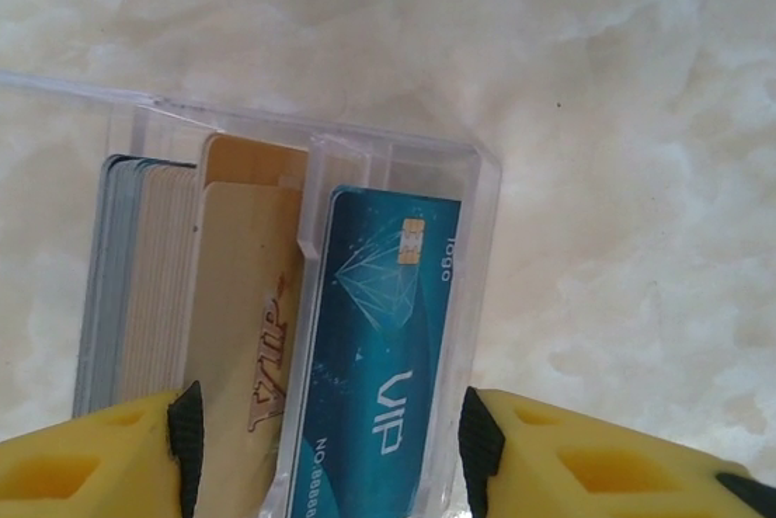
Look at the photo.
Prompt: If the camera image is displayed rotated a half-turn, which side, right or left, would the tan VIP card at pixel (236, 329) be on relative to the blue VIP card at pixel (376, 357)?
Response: Right

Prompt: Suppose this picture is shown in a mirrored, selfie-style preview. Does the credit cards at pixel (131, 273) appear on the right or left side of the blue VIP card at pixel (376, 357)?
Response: Right

